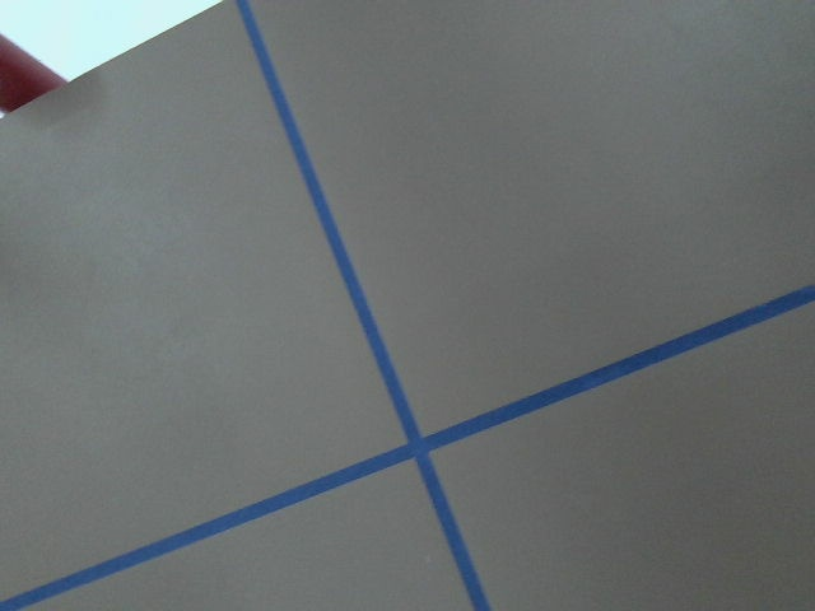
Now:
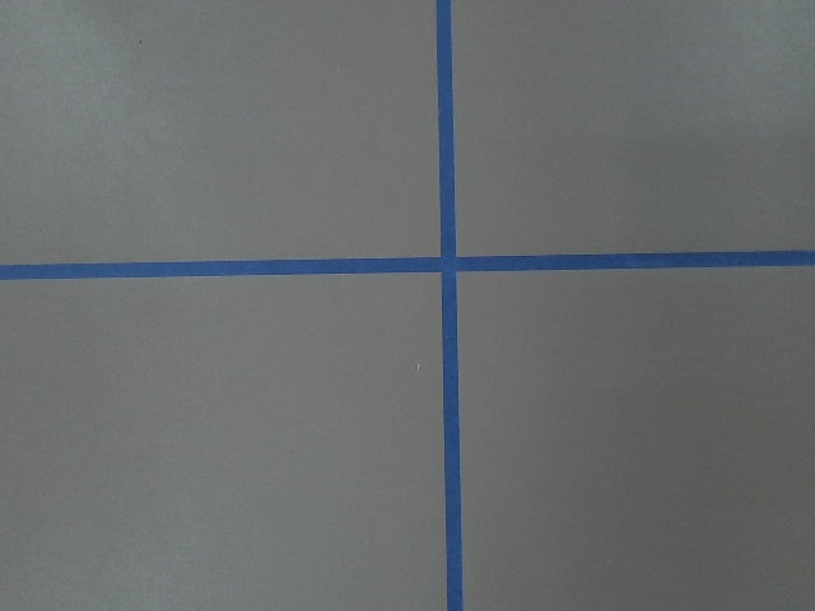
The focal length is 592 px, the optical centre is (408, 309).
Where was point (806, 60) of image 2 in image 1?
[639, 157]
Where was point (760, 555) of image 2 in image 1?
out of view
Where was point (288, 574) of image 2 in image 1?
out of view
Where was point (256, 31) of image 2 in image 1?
[156, 332]
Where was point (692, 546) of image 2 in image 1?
out of view
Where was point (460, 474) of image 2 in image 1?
out of view
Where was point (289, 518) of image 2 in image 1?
out of view
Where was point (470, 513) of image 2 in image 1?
out of view
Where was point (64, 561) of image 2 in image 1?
out of view
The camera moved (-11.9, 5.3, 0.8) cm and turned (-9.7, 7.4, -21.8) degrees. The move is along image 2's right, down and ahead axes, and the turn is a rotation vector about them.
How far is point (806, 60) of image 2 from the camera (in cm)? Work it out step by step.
Same point in image 1: (639, 157)
Lens distortion: small
Corrected for the turn = (639, 157) rotated by (9.7, -7.4, 21.8) degrees = (622, 142)
Parallax in x = 622 - 806 = -184 px
Pixels from centre = 622 - 408 = 214 px
Depth = (focal length * move right - pixels from centre * move ahead) / parallax = (592 * (-11.9) - 214 * 0.8) / (-184) = (-7044.8 - 171.2) / (-184) = -7216 / (-184) = 39.2 cm
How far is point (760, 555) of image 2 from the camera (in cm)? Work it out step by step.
Same point in image 1: out of view, so can't triangulate
Depth: about 36.7 cm
